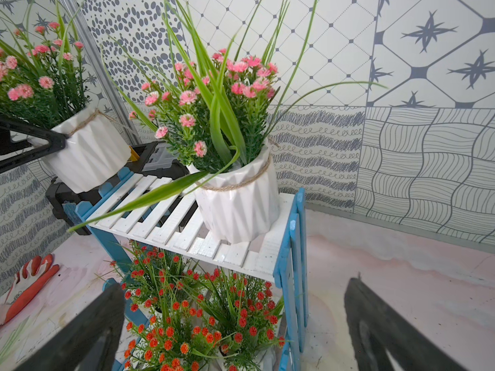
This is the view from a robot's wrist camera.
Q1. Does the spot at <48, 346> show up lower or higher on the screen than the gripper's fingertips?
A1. Lower

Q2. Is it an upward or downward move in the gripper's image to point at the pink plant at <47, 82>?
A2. Up

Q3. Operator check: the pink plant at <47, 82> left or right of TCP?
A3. Left

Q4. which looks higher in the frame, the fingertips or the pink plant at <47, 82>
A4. The pink plant at <47, 82>

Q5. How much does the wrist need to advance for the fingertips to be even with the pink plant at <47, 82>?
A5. Approx. 7.0in

